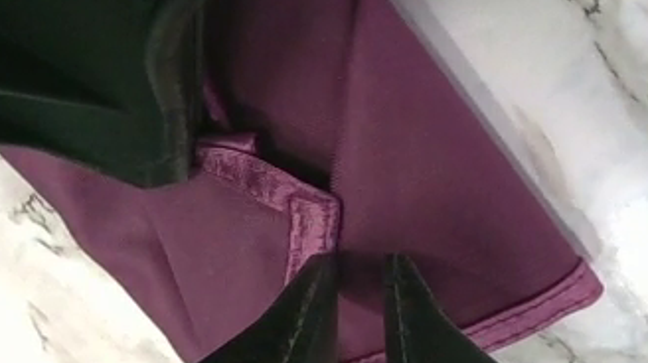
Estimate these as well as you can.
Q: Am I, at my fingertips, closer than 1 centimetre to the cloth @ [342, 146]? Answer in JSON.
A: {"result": false}
